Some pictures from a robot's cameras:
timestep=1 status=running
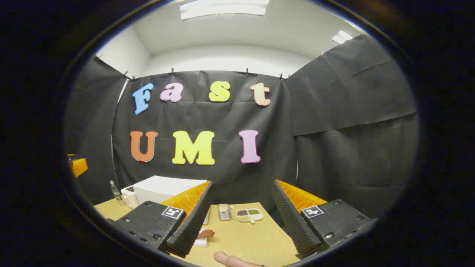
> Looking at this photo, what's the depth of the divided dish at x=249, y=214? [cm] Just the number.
62.9
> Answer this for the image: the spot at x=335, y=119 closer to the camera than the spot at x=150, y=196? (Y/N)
N.
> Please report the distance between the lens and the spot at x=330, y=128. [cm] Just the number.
65.4
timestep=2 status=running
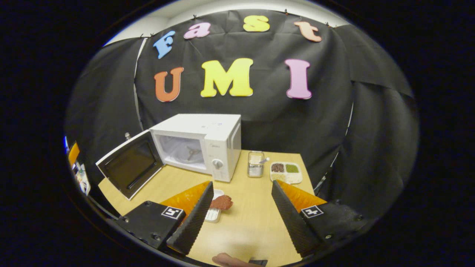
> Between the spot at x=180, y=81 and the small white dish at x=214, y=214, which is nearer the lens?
small white dish at x=214, y=214
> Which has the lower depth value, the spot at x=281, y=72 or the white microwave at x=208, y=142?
white microwave at x=208, y=142
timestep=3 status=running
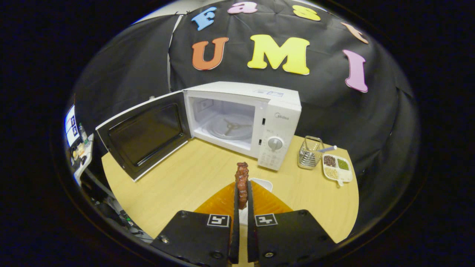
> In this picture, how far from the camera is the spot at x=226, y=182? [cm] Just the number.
34.2
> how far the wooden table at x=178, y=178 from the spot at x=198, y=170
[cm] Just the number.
7.9
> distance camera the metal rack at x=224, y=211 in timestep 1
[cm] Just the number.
62.3
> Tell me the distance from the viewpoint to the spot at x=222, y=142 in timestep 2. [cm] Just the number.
39.1
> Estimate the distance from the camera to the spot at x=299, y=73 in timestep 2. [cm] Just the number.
55.4
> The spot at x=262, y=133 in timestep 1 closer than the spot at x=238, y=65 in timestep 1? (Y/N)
Y.
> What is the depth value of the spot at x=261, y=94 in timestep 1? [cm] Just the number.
105.2
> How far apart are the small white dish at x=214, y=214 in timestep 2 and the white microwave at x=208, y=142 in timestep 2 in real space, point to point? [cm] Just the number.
28.4
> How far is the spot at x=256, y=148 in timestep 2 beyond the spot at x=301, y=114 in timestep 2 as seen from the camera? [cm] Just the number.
17.8
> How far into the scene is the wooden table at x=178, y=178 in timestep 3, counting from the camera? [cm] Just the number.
34.1
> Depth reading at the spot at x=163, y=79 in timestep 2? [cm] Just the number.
68.2
